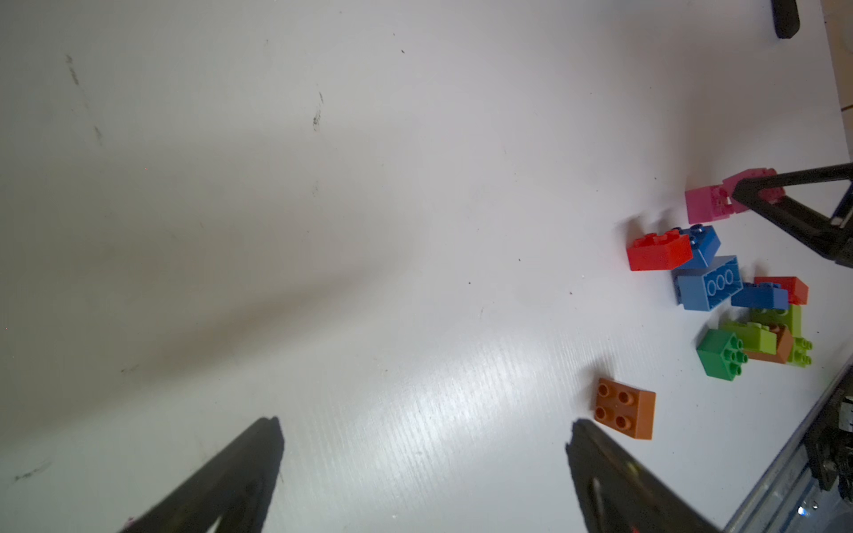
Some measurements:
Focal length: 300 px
If the gripper is at the image centre, which way, left or right, must it move in the image to get away from the orange square lego brick located at (623, 404)?
(1) right (2) left
=> 2
If the hand sits mid-frame, which side of it, left or right, has less room to spare because of the orange square lego brick located at (623, 404)?
(1) right (2) left
=> 1
Pushed sideways the long way to the frame's border, which border does the small red lego brick located at (655, 252) hit, left or right?
(1) left (2) right
=> 1
Which side edge of the image is the small red lego brick located at (655, 252) not close to, right or left?
(1) left (2) right
=> 1
